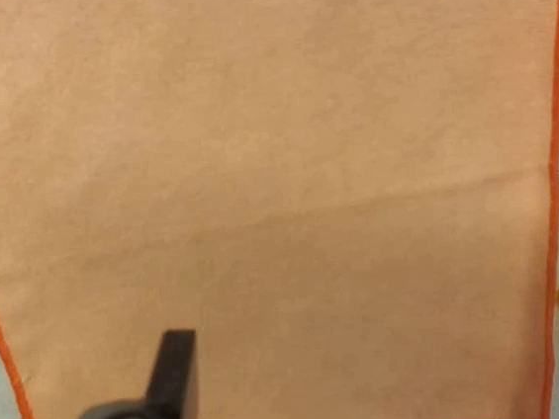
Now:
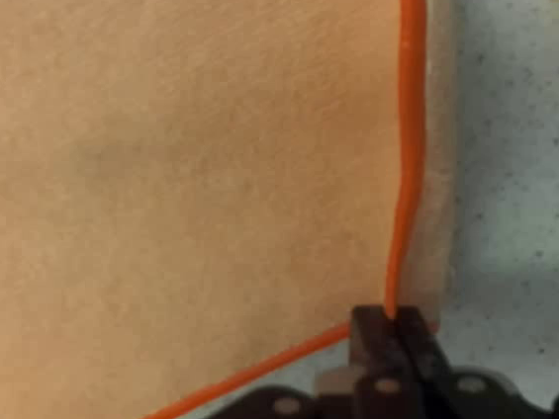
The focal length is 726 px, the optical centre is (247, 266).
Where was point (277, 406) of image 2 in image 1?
on the gripper
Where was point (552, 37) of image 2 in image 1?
[547, 320]
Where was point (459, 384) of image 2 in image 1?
on the gripper
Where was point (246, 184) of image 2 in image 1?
[377, 350]
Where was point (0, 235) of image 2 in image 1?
[243, 343]
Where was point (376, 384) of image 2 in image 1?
on the gripper
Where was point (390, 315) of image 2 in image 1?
on the gripper
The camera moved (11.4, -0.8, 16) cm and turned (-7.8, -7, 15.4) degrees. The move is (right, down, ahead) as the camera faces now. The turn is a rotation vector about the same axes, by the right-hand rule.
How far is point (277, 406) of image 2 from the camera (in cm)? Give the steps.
Match in image 1: it moves with the camera, so can't triangulate
Depth by eye ~ 11.9 cm
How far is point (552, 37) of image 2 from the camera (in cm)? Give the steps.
Match in image 1: (547, 320)
Lens distortion: small
Without the rotation = (547, 320) rotated by (7.8, 7, -15.4) degrees = (649, 123)
Shift in x = 649 - 552 = 97 px
Pixels from centre = 649 - 247 = 402 px
Depth = (focal length * move right - pixels from centre * move ahead) / shift = (726 * 11.4 - 402 * 16) / 97 = (8276.4 - 6432) / 97 = 1844.4 / 97 = 19.0 cm
